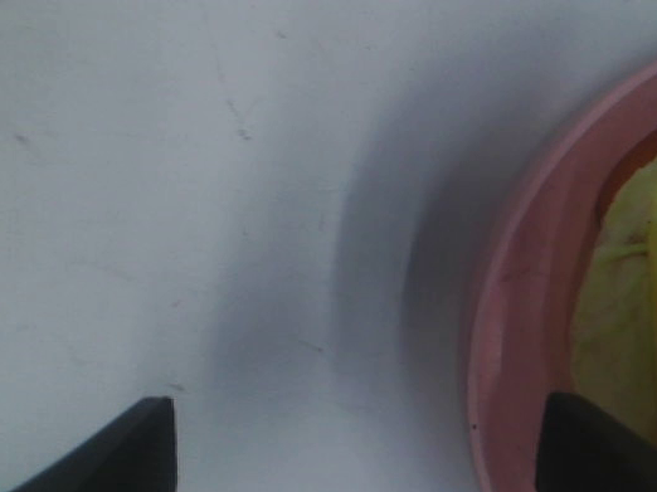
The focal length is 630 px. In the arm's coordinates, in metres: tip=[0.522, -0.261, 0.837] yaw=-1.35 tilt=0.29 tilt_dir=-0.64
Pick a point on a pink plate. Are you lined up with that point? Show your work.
Pink plate: at (536, 258)
Going straight down, the gripper lands at: (294, 329)
Offset right in the image ≈ 0.081 m
Offset up in the image ≈ 0.022 m
Image right, in the arm's axes = (cos(yaw), sin(yaw)) = (cos(-1.35), sin(-1.35)) = (0.219, -0.976)
Image up, in the arm's axes = (-sin(yaw), cos(yaw)) = (0.976, 0.219)
Move = offset right × image right + offset up × image up = 0.081 × (0.219, -0.976) + 0.022 × (0.976, 0.219) = (0.039, -0.074) m
Target = tip + move = (0.522, -0.261) + (0.039, -0.074) = (0.561, -0.335) m
Length of the move = √(0.039² + (-0.074)²) = 0.084 m
Lined up (within 0.02 m)? 0.084 ≥ 0.02, so no
